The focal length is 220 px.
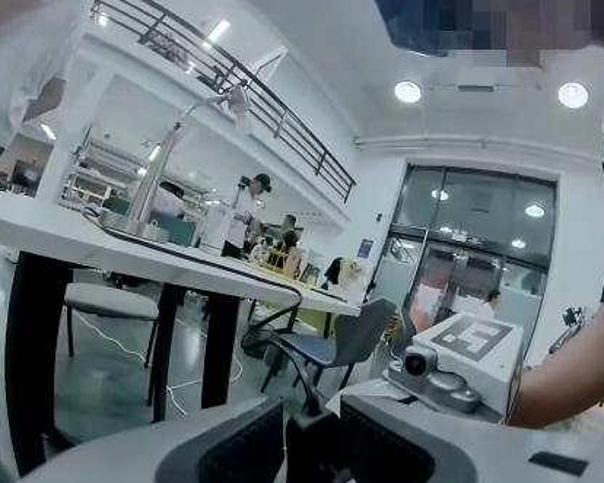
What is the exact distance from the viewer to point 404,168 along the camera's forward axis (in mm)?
5193

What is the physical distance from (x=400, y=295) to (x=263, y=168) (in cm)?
369.5

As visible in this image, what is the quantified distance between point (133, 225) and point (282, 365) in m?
1.631

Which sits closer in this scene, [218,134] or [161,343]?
[161,343]

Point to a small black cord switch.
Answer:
(311,464)

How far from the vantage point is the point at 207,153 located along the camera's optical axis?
12.840ft

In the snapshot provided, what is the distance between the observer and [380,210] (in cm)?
511.5

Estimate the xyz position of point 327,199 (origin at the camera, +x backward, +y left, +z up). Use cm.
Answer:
(-488.5, -55.0, 93.7)

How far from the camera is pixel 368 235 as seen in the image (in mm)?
5066

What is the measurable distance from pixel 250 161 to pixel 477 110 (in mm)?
4617

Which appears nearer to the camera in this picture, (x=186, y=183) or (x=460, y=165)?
(x=186, y=183)

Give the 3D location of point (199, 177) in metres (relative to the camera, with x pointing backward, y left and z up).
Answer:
(-3.111, 1.478, 0.968)

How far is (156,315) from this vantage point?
2.679 ft

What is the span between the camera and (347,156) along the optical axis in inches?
221.13

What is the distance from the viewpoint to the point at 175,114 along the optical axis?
2.851m

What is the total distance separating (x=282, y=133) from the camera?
13.493 feet

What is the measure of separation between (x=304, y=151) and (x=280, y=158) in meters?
0.903

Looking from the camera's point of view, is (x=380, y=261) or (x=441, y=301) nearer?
(x=441, y=301)
